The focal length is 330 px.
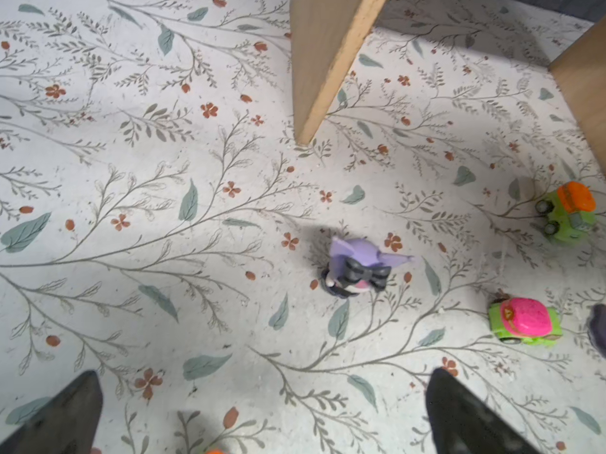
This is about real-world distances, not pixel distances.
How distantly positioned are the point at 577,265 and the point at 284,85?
0.331m

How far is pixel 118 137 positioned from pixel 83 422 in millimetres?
223

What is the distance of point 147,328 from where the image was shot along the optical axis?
0.207 m

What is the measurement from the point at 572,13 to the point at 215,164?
72.7 centimetres

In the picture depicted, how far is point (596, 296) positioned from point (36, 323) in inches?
18.26

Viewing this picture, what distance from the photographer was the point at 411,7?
46.2cm

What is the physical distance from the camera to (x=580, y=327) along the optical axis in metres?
0.328

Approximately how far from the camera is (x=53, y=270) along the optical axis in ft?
0.655

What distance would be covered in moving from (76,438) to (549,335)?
31.1 cm

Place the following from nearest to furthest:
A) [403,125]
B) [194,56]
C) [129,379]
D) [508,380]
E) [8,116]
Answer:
[129,379] → [8,116] → [508,380] → [194,56] → [403,125]

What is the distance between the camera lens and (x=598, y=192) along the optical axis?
1.367 feet

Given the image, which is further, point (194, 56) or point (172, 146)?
point (194, 56)

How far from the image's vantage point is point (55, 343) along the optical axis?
0.187m

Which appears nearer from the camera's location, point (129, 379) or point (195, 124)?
point (129, 379)

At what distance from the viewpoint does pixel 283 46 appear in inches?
13.74

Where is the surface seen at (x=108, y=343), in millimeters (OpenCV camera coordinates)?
(-122, 68, 197)

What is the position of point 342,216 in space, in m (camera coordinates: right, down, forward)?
(0.032, -0.009, 0.290)

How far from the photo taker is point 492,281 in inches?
12.44

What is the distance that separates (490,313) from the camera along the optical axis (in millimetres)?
297

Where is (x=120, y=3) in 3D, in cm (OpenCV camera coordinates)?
(-18.7, -21.4, 30.0)

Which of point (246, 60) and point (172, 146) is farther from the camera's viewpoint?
point (246, 60)

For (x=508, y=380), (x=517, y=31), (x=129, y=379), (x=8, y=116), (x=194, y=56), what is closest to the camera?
(x=129, y=379)

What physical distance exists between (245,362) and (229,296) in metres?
0.042
